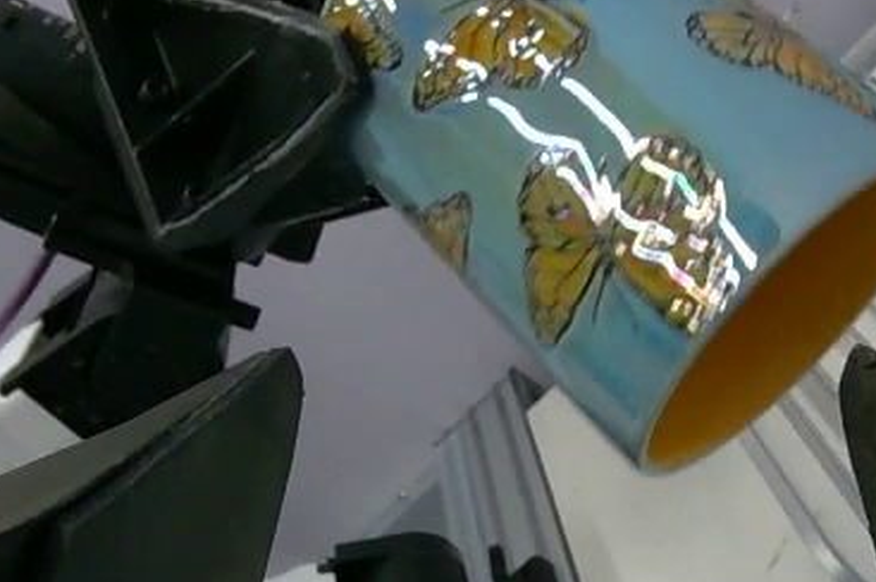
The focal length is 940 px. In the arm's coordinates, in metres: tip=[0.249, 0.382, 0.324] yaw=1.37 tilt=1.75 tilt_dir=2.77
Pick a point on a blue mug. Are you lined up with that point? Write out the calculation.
Blue mug: pixel (667, 192)
Where the gripper would land if lowered straight down: (637, 415)
Gap right in the picture ~ 0.025 m
Gap up in the picture ~ 0.019 m
Picture right, in the arm's axes = (cos(yaw), sin(yaw)) = (cos(1.37), sin(1.37)) = (0.199, 0.980)
Picture up, in the arm's axes = (-sin(yaw), cos(yaw)) = (-0.980, 0.199)
Move = gap right * picture right + gap up * picture up = 0.025 * (0.199, 0.980) + 0.019 * (-0.980, 0.199) = (-0.014, 0.028) m
New position = tip + move = (0.249, 0.382) + (-0.014, 0.028) = (0.235, 0.410) m
Distance to move = sqrt((-0.014)**2 + 0.028**2) = 0.031 m
Lined up (within 0.02 m)? 0.031 >= 0.02, so no
